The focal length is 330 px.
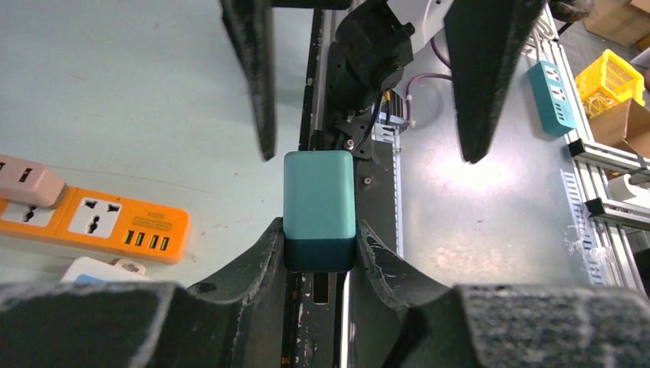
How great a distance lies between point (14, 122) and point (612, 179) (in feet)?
3.046

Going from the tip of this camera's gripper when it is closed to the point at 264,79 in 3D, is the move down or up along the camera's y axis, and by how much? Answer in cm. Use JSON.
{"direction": "up", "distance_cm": 5.3}

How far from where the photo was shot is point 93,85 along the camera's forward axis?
1.231 feet

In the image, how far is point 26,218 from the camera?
0.285m

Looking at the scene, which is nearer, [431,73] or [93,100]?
[93,100]

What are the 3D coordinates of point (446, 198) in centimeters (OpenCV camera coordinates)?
(17.4, 2.1, 48.1)

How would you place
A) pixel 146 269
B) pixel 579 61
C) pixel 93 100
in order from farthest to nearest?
pixel 579 61 → pixel 93 100 → pixel 146 269

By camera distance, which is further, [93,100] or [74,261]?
[93,100]

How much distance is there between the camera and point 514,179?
0.547 meters

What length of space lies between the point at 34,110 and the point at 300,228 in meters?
0.387

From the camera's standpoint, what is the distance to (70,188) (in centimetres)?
30.0

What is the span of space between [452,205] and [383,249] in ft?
1.355

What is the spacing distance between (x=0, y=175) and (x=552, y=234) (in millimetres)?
676

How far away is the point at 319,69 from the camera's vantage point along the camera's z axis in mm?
499

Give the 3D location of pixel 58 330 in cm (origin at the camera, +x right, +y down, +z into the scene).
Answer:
(-2.6, 1.4, 3.2)

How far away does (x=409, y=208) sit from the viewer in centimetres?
45.3

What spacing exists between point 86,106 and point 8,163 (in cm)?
13.4

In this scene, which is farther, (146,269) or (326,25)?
(326,25)

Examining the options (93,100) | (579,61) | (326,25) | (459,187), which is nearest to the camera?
(93,100)

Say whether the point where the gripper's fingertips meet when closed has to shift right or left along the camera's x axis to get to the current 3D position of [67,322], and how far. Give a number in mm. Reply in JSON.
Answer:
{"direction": "left", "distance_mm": 23}

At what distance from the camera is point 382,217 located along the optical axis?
0.430 m

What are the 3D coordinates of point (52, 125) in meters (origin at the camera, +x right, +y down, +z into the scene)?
(-0.291, -0.063, 0.345)

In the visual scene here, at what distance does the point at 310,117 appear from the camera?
1.508ft

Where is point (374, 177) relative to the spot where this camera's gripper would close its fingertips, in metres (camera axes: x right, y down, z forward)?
(0.067, -0.028, 0.301)

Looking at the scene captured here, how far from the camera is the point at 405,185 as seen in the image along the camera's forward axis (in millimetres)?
465

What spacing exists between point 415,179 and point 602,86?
93.37 inches

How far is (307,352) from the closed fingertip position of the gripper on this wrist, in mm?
248
